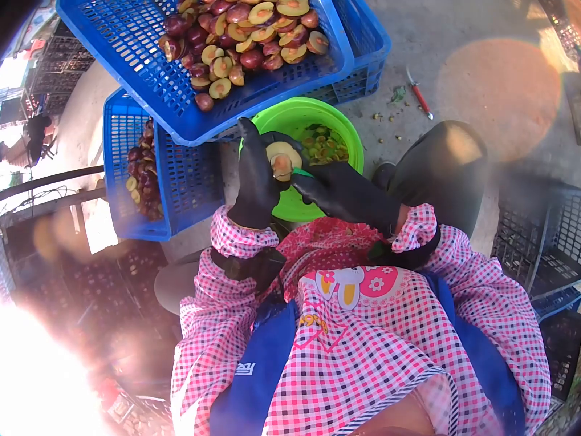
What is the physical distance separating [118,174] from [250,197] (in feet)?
2.41

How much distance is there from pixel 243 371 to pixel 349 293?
0.513ft

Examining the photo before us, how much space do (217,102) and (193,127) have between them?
0.272 ft

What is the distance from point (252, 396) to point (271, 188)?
0.820 ft

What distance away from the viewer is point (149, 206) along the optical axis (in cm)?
74.5

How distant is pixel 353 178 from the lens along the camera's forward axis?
270 mm

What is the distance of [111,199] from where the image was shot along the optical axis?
652 millimetres

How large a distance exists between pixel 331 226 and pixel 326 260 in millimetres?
155

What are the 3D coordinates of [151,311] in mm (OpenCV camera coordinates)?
(-661, 433, 831)

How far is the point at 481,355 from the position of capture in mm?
111

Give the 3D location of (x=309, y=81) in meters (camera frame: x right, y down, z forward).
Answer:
(0.029, -0.227, 0.320)

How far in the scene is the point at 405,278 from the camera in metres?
0.23

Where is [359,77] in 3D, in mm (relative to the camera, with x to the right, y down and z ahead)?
(155, -324, 421)

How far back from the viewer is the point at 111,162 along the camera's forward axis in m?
0.63

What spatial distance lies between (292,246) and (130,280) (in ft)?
2.72

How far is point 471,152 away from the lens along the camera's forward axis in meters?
0.22

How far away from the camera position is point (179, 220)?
2.010 feet

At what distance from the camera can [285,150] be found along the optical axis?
0.29 metres
